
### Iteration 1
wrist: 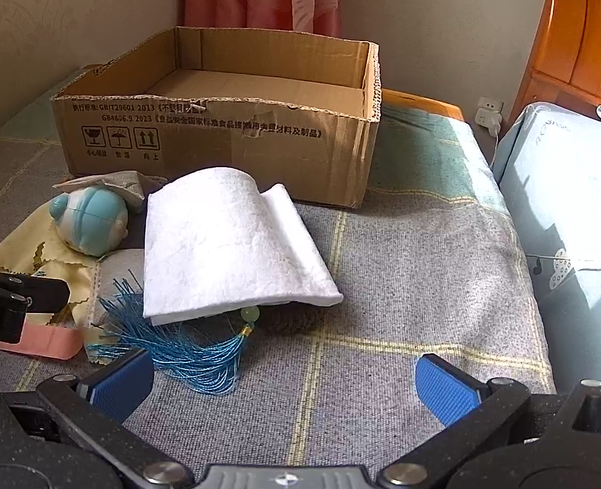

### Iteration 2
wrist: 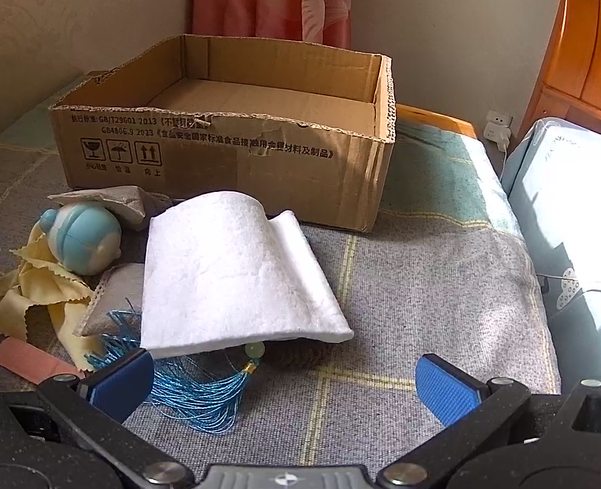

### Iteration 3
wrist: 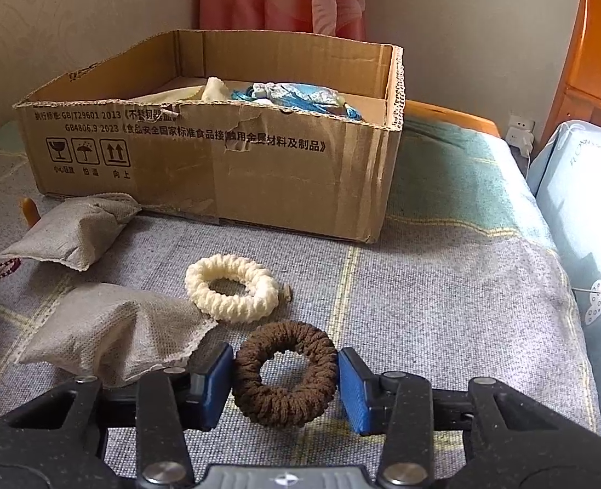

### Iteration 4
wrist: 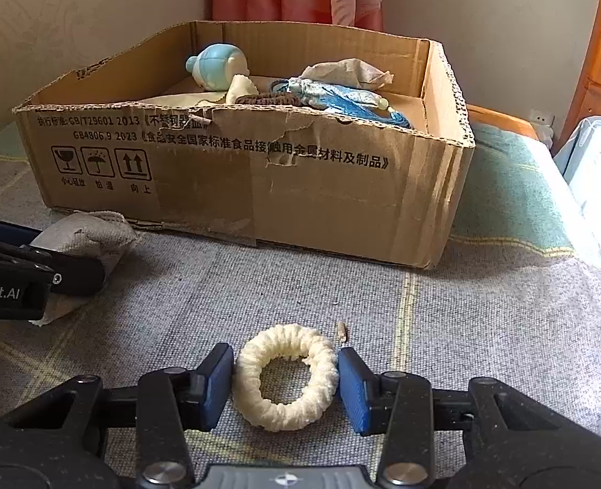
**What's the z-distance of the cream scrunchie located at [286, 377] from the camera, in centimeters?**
The depth is 15.3 cm.

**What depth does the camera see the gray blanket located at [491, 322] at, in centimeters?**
Close to 18.8 cm.

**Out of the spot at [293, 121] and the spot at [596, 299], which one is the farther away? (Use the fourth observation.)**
The spot at [596, 299] is further.

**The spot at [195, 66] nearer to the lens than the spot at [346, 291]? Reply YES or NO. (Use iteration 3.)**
NO

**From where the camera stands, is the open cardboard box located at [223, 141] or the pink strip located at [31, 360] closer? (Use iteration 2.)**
The pink strip is nearer.

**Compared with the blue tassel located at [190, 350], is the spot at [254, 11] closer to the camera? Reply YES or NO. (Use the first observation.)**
NO

